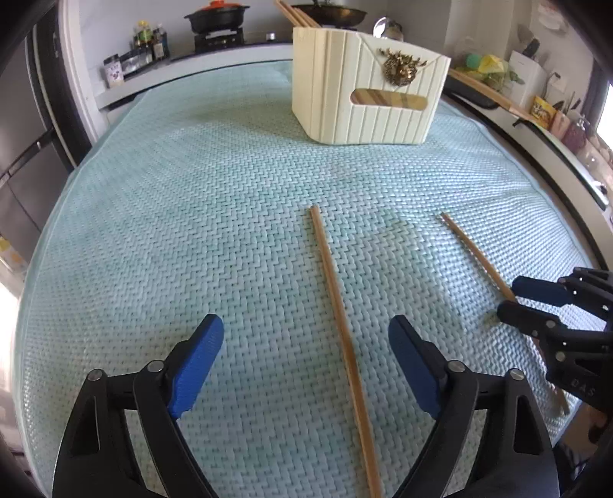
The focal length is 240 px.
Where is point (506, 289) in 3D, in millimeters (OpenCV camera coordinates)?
(161, 29, 135)

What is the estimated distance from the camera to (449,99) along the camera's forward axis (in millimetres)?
449

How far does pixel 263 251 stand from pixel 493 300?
17.4 cm

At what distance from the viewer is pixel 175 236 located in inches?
6.26

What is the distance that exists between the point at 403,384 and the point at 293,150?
0.221m

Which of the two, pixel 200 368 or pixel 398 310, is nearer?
pixel 200 368

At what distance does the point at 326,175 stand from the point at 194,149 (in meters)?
0.155

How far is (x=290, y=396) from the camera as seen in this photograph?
0.104 meters

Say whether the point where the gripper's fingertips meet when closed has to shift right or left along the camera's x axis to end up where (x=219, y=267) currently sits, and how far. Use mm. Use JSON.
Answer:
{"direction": "left", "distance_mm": 55}

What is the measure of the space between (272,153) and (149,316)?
182 mm

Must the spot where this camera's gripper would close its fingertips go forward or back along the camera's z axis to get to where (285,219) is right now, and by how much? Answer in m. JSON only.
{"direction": "forward", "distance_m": 0.039}

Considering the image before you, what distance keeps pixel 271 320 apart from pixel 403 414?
91mm

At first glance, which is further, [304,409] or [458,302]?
[458,302]

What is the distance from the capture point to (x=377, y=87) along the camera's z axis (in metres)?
0.178

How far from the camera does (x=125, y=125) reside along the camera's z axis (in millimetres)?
302

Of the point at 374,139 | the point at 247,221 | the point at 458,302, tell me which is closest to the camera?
the point at 458,302

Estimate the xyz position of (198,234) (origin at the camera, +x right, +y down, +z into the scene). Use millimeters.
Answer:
(-77, -14, 160)

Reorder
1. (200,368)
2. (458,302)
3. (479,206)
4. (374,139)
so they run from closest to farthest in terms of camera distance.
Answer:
(200,368)
(458,302)
(479,206)
(374,139)

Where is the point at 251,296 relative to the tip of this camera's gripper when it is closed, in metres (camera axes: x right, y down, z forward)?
(-0.031, -0.010, 0.005)

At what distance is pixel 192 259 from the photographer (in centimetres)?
14.8

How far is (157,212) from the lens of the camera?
6.83 inches

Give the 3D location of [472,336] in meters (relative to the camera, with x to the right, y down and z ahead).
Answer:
(0.109, 0.054, 0.118)

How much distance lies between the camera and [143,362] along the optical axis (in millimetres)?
106

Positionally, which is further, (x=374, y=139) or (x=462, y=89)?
(x=462, y=89)

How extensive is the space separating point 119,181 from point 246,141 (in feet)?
0.520

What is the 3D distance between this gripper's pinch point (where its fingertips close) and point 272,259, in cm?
4.2

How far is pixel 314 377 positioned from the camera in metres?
0.110
